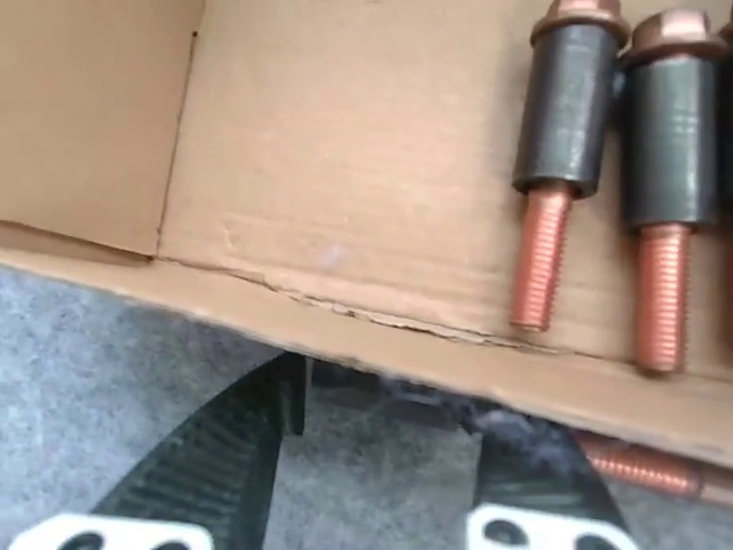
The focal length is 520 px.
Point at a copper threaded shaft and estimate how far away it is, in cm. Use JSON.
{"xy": [548, 201], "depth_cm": 12.3}
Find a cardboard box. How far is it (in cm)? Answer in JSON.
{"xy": [326, 206], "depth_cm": 14.7}
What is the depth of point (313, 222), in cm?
14.7
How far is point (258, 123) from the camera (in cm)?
15.5
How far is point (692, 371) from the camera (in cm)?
12.1
